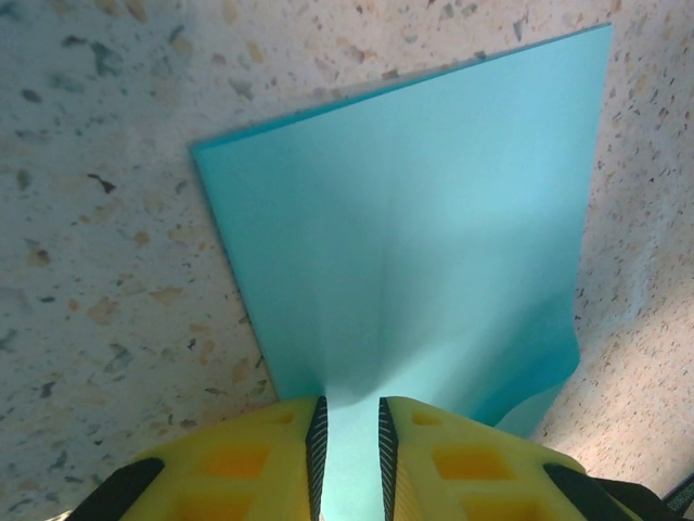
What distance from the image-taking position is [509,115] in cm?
8.8

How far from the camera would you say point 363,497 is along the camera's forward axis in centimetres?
11.7

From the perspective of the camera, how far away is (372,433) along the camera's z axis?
0.351ft

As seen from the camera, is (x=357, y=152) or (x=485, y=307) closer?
(x=357, y=152)

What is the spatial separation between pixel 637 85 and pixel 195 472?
131mm

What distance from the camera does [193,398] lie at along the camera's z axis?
76mm

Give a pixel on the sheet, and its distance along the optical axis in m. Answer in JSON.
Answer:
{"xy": [434, 217], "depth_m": 0.089}

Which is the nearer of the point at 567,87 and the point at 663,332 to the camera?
the point at 567,87

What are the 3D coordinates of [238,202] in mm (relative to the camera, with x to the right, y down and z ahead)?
(-17, -9, 66)

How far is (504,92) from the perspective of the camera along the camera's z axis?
8.5 centimetres

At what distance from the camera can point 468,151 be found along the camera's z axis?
0.087m

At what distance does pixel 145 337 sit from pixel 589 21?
108mm

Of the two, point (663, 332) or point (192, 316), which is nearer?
point (192, 316)

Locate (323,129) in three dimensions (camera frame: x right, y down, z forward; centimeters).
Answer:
(-0.4, -2.1, 6.9)

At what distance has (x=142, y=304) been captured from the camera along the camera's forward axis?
64 mm

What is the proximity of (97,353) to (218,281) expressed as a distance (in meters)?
0.021

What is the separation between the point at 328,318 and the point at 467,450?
0.113ft

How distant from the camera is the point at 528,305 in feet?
0.398
